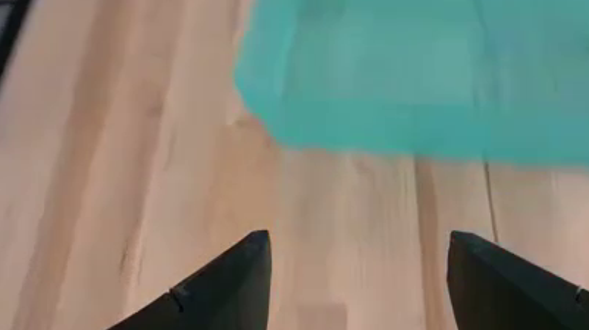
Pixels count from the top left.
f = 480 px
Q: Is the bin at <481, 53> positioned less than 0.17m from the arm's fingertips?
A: No.
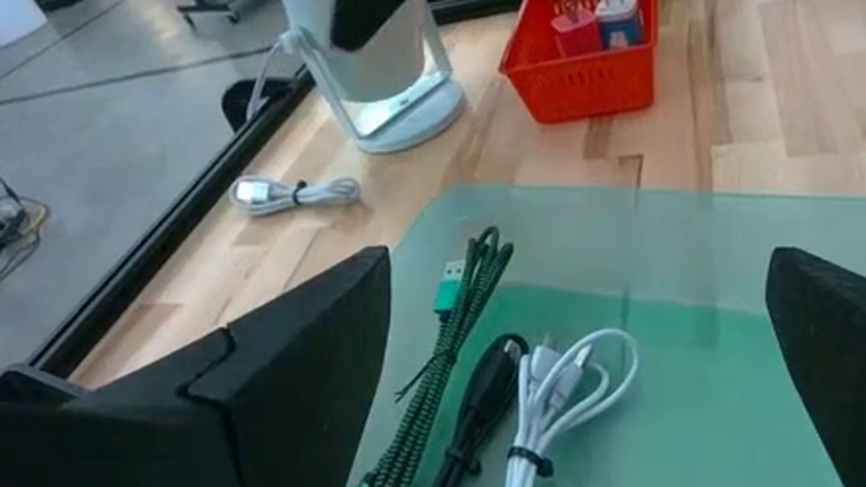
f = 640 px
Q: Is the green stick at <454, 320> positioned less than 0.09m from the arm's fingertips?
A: No.
